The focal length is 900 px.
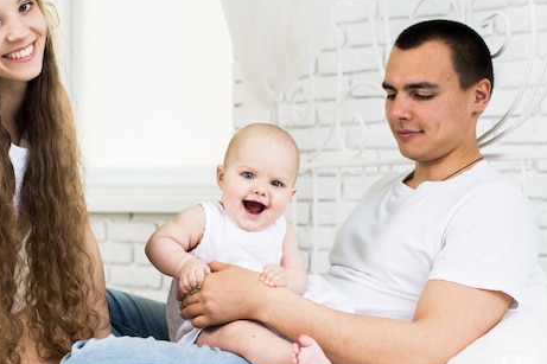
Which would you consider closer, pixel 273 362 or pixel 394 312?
pixel 273 362

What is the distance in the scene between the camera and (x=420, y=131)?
6.74 ft

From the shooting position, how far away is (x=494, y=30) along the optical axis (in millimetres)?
2835

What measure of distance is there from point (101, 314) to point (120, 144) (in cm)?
188

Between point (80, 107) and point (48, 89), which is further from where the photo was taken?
point (80, 107)

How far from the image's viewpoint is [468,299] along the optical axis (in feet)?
5.75

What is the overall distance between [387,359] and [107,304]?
710 millimetres

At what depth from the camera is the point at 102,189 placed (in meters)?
3.68

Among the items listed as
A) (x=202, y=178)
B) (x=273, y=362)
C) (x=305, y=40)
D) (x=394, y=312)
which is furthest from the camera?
(x=202, y=178)

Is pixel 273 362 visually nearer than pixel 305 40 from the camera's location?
Yes

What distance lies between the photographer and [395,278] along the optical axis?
1.99 metres

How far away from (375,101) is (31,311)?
1470 millimetres

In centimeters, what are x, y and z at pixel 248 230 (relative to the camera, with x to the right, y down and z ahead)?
(-6, 11, 200)

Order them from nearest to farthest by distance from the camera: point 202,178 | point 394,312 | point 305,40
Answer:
point 394,312 → point 305,40 → point 202,178

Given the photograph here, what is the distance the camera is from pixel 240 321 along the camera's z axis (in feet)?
5.85

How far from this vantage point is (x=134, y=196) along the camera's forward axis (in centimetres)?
355

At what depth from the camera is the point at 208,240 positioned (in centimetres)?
198

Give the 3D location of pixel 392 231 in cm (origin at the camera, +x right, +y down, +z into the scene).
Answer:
(26, 11, 202)

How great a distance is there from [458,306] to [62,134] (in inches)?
36.5

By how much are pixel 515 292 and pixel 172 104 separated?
7.23 ft

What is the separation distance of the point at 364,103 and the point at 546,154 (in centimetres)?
94

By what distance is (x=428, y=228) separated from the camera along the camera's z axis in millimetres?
1953

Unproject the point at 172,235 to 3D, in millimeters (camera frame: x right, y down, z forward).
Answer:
(-219, 116, 1957)
